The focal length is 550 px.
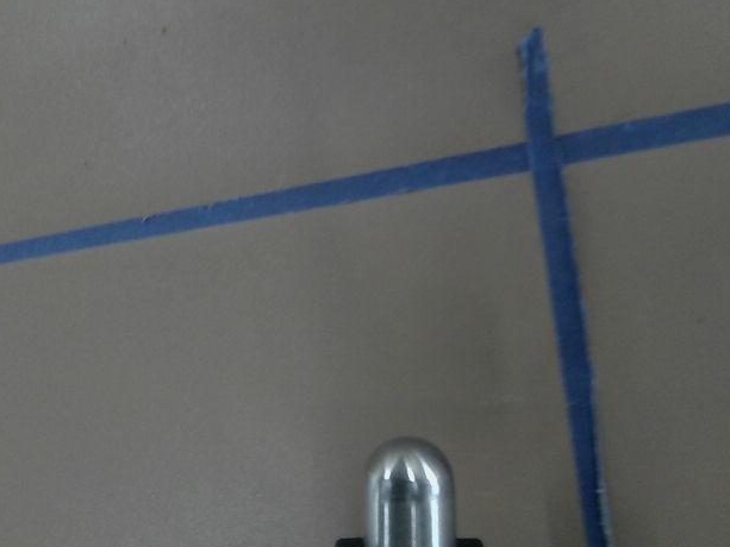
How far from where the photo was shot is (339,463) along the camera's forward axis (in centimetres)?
21.4

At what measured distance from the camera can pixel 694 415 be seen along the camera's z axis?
0.170 meters

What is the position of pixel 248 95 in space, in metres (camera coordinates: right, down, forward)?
(-0.046, -0.071, 0.221)

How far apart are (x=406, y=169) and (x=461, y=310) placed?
5.4 centimetres

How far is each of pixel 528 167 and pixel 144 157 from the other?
0.161 meters

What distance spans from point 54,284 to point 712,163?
0.896 feet

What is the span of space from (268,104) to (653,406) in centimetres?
17.4

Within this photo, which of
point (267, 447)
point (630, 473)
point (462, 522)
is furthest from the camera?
point (267, 447)

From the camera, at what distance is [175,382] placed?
0.240m

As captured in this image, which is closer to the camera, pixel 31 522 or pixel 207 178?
pixel 207 178

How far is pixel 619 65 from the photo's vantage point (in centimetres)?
17.3

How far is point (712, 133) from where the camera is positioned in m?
0.165

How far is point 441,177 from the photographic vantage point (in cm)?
19.5

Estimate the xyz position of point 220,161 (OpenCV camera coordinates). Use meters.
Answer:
(-0.059, -0.046, 0.227)

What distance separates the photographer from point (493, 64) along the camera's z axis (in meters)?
0.187

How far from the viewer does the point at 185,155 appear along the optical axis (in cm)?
23.3

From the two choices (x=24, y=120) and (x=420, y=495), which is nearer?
(x=420, y=495)

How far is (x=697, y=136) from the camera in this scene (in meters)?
0.166

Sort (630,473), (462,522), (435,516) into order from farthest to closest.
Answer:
(462,522) > (630,473) > (435,516)

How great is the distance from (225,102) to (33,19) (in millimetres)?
117

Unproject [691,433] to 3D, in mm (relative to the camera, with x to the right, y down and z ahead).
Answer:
(101, 50, 170)

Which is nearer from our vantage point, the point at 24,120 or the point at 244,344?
the point at 244,344

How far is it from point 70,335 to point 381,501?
0.183 meters
